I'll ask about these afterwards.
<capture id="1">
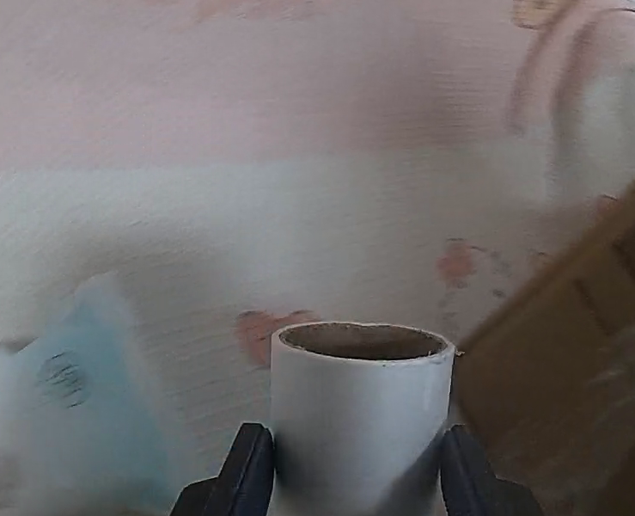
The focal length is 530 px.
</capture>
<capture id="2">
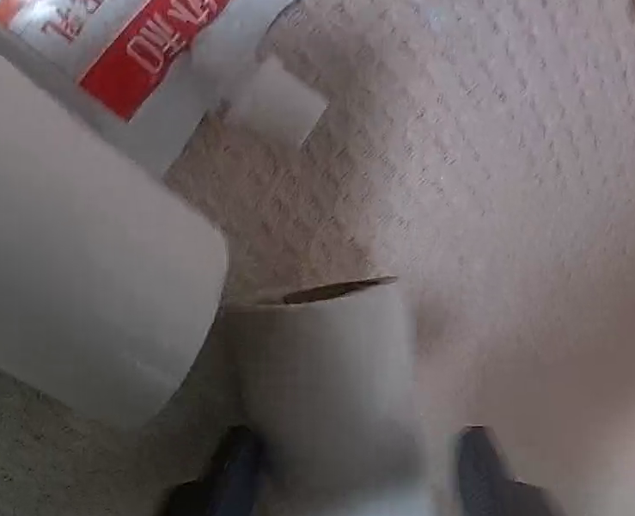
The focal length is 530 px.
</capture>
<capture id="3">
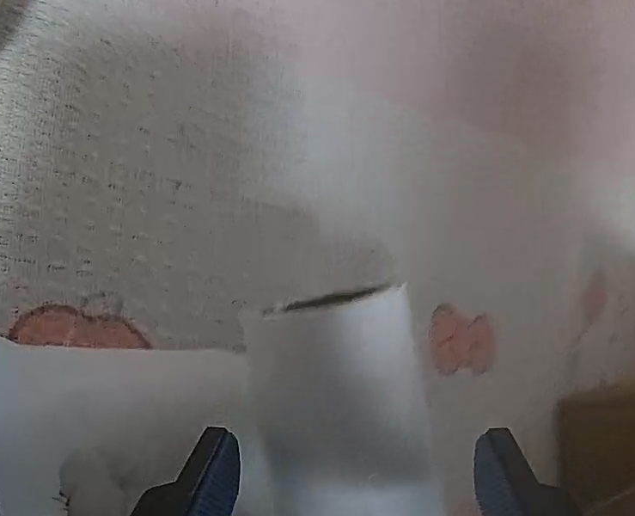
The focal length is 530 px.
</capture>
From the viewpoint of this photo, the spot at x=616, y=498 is 0.267 metres away.
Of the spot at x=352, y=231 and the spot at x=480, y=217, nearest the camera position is the spot at x=352, y=231.
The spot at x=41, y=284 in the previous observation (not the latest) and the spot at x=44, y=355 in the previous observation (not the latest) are 0.012 metres apart.
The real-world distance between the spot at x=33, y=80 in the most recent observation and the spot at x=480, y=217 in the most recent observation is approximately 0.249 metres.
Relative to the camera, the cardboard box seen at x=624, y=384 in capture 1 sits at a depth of 0.232 metres.
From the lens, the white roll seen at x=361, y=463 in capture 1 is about 0.105 metres away.
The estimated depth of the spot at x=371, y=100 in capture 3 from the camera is 0.262 metres.
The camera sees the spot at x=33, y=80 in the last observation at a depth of 0.157 metres.
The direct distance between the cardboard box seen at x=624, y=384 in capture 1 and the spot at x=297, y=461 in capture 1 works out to 0.203 metres.
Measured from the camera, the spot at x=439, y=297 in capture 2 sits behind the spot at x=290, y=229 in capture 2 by 0.037 metres.
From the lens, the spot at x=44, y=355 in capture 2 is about 0.073 metres away.
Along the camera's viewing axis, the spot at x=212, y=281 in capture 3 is 0.188 metres out.
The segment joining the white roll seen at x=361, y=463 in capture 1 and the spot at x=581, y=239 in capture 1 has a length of 0.209 metres.
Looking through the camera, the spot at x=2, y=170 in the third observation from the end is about 0.263 metres away.
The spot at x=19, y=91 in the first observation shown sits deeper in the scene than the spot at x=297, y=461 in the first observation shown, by 0.165 metres.
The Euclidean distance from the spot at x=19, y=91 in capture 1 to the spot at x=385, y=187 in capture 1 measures 0.298 metres.
